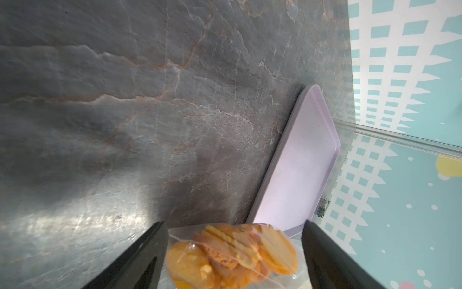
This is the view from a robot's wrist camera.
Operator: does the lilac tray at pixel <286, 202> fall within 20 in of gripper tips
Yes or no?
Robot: Yes
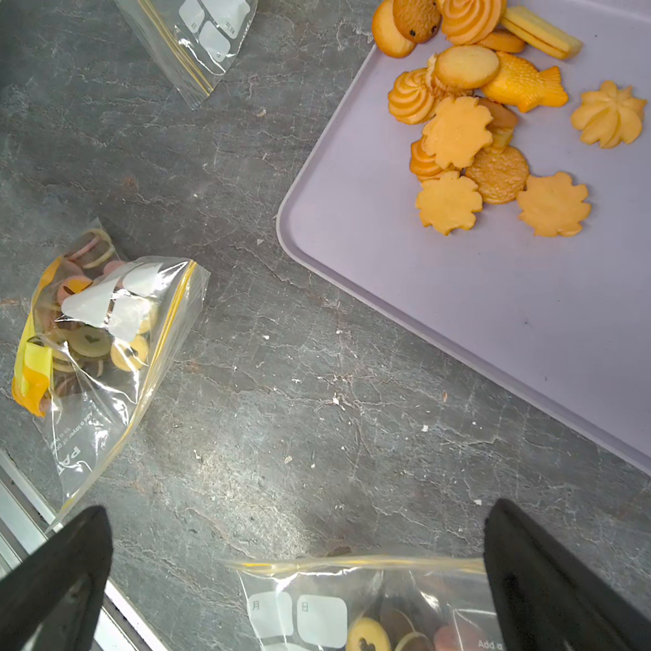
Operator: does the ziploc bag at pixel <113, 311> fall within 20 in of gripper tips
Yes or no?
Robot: Yes
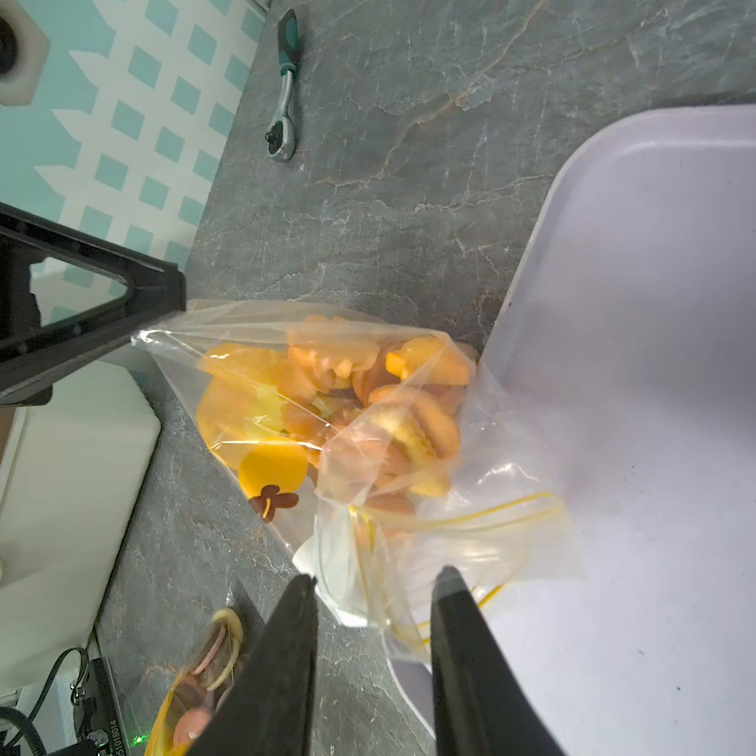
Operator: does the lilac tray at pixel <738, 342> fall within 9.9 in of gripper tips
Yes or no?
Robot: Yes
